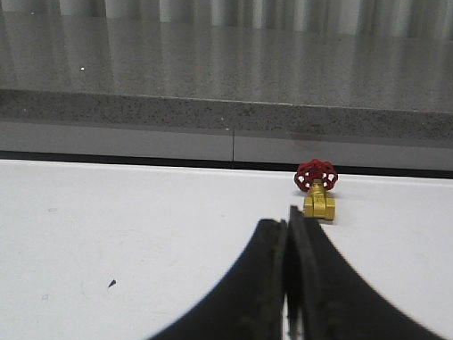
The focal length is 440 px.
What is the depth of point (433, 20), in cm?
107.0
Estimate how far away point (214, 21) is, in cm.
103.6
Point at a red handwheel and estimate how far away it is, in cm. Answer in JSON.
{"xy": [316, 170], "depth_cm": 52.2}
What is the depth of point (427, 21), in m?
1.08
